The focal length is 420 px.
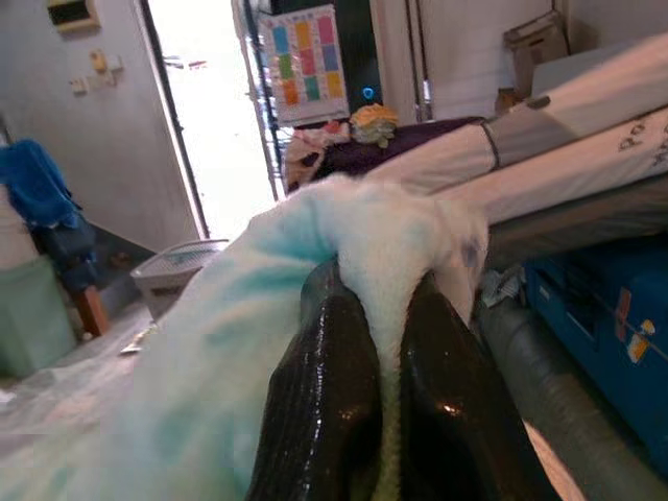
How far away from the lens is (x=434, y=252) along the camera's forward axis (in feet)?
0.26

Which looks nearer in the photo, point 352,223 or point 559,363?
point 352,223

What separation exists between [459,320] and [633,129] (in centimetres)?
69.9

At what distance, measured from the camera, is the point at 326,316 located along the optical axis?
0.218 feet

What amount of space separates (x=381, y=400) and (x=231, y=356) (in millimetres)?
47

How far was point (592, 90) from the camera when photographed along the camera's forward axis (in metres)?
0.63

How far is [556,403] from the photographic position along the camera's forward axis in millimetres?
823

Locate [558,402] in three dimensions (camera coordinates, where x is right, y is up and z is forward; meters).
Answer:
(0.434, -0.297, 0.819)

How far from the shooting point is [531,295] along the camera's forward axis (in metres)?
1.06

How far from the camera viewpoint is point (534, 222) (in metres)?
0.71

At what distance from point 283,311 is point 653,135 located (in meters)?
0.68

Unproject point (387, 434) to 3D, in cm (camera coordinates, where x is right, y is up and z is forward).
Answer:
(0.8, -2.8, 6.3)

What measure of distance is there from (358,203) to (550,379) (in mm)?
924

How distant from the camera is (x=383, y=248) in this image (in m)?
0.08

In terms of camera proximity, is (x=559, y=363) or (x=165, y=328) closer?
(x=165, y=328)

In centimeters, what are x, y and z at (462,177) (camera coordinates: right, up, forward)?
(22.9, 12.5, 75.6)

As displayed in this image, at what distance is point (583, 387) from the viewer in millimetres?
800

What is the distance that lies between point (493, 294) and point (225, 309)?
49.37 inches

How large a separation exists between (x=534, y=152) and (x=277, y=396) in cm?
73.1

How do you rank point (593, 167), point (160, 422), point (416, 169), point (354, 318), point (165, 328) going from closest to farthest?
1. point (354, 318)
2. point (160, 422)
3. point (165, 328)
4. point (593, 167)
5. point (416, 169)

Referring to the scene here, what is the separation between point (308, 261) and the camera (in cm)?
11.2

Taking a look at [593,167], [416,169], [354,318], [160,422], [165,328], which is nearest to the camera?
[354,318]

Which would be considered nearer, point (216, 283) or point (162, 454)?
point (162, 454)
